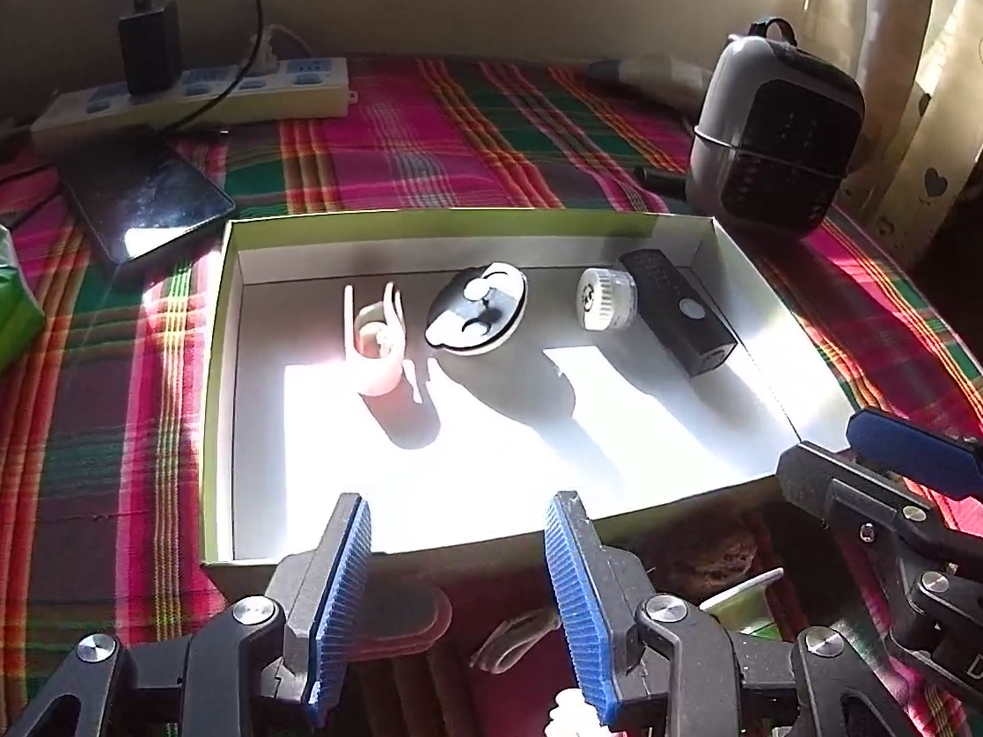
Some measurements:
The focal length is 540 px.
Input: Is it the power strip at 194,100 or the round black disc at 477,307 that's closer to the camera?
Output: the round black disc
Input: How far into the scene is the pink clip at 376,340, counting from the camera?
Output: 20.4cm
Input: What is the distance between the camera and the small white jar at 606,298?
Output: 22.0cm
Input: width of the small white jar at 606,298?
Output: 2.7cm
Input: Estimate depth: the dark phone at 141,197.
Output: 25.5cm
